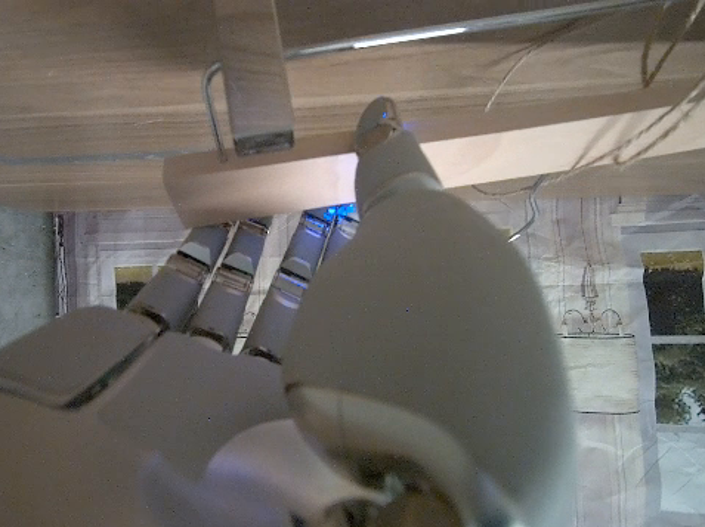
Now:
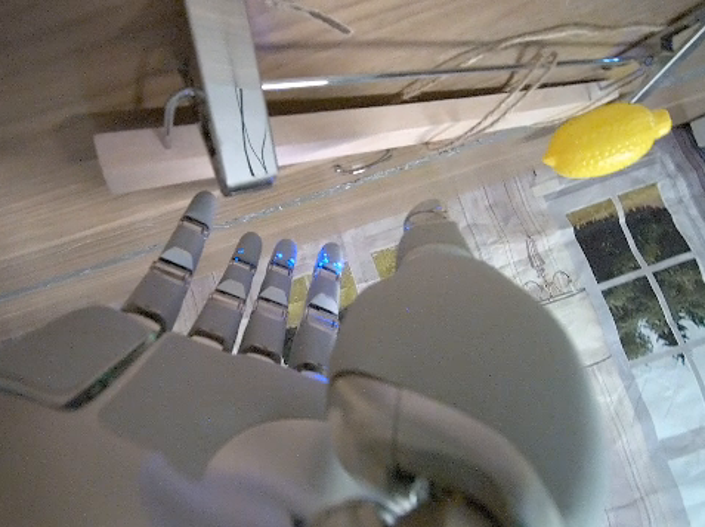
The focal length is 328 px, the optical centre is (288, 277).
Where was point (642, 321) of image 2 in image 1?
[688, 389]
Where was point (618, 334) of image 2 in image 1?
[655, 393]
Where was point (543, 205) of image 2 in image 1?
[617, 237]
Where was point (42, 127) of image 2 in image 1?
out of view
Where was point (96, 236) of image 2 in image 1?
[167, 118]
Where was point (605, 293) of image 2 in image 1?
[656, 347]
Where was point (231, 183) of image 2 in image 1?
moved
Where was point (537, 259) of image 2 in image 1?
[590, 290]
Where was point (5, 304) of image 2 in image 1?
[77, 169]
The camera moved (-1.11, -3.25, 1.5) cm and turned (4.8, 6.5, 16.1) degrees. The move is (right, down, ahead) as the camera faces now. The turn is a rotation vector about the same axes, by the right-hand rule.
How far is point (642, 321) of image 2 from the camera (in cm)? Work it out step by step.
In image 1: (688, 389)
Lens distortion: small, but non-square pixels can throw off triangulation
Depth ≈ 53.4 cm
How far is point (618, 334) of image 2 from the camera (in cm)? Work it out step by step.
In image 1: (655, 393)
Lens distortion: small, but non-square pixels can throw off triangulation
Depth ≈ 53.3 cm
